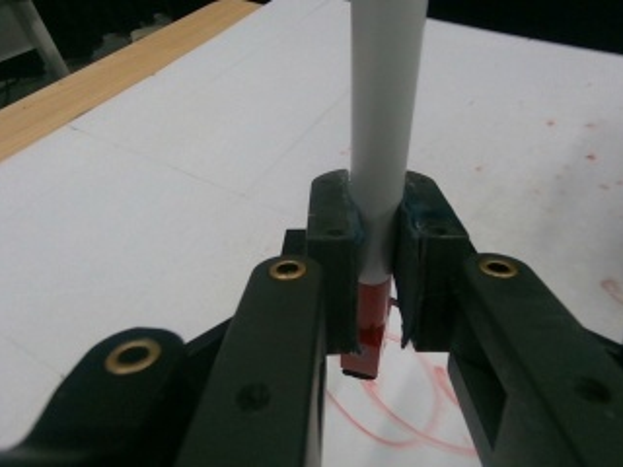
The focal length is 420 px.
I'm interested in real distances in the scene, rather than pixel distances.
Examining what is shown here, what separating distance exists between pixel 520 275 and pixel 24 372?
196 millimetres

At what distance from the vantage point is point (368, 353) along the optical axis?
0.111m

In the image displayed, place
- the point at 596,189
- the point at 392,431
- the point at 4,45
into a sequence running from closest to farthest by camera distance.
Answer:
the point at 392,431
the point at 596,189
the point at 4,45

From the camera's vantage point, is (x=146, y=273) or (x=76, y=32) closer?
(x=146, y=273)

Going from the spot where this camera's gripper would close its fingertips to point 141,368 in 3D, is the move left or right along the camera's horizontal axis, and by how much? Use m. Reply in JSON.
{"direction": "left", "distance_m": 0.037}

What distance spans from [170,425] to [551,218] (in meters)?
0.222

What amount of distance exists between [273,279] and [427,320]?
3.3cm

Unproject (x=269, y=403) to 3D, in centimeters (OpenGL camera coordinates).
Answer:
(-0.5, -2.0, -5.0)

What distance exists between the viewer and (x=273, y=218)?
233mm

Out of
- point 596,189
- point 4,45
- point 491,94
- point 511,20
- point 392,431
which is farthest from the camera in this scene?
point 4,45

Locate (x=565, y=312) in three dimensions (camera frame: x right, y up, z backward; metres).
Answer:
(0.039, -0.012, -0.061)

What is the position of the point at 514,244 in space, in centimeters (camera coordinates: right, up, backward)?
(10.5, -0.6, -20.9)

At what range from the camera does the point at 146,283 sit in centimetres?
20.9

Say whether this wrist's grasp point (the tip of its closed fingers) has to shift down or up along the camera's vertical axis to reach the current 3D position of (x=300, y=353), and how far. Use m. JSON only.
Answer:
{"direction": "down", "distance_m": 0.021}

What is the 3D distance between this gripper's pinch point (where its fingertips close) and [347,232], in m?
0.027

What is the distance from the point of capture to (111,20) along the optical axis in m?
1.608

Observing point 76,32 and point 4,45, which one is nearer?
point 4,45

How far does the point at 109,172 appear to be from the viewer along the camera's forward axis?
0.267m

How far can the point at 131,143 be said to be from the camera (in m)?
0.287

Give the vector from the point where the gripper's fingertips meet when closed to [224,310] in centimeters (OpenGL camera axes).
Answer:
(-5.3, -3.9, -8.8)

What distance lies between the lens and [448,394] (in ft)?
0.517

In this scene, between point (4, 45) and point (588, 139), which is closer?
point (588, 139)

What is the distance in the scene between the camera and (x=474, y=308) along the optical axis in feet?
0.228

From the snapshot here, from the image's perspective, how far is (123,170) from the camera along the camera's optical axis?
269 millimetres

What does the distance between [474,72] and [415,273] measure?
0.301m

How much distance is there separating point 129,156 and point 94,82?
144mm

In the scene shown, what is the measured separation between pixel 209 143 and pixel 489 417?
0.251 m
